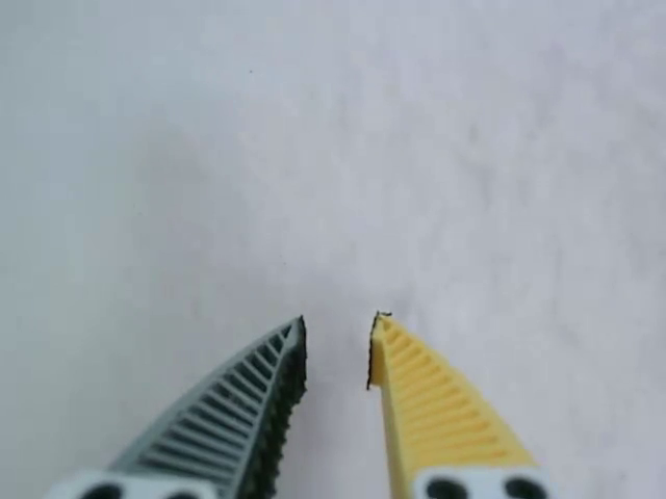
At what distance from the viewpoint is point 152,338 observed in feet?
0.625

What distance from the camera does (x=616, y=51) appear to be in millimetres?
175

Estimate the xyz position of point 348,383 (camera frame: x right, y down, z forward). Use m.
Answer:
(0.005, 0.046, 0.166)

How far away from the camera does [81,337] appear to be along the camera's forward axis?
19.8 cm

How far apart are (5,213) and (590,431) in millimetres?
263

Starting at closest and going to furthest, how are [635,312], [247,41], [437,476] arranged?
[437,476] → [635,312] → [247,41]

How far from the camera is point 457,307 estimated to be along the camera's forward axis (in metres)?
0.164

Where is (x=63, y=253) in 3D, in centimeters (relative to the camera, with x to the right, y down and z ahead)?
(-12.2, 0.0, 21.4)

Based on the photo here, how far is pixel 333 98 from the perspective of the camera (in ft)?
0.661

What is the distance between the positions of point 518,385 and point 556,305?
1.15 inches

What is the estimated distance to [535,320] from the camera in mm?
156

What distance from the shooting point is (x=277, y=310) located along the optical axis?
0.592 feet

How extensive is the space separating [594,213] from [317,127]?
111mm

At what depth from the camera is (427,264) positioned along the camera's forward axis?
171 mm

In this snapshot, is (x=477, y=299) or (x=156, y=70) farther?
(x=156, y=70)

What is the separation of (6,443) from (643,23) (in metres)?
0.300

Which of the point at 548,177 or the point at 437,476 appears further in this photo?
the point at 548,177

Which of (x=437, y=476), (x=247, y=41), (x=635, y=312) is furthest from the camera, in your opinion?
(x=247, y=41)

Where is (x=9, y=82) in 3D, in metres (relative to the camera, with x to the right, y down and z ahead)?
(-0.177, -0.093, 0.256)

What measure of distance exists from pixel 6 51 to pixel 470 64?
0.835 ft

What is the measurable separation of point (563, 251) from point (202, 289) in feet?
0.446

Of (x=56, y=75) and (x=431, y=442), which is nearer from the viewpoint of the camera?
(x=431, y=442)

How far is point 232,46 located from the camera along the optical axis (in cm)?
22.4
